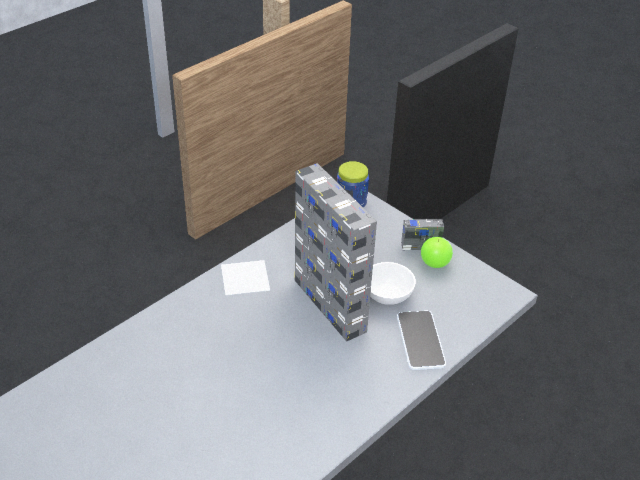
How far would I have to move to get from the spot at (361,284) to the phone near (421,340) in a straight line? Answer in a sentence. They're about 20 centimeters apart.
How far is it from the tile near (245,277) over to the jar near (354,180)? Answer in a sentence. My estimate is 36 centimeters.
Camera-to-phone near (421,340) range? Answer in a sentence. The phone near (421,340) sits about 181 centimeters away.
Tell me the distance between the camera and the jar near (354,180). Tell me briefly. Looks like 207 centimeters.
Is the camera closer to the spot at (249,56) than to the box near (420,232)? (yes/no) No
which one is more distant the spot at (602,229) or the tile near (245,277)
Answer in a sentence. The spot at (602,229) is deeper.
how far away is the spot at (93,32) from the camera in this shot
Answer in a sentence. The camera is 458 centimeters from the spot at (93,32).
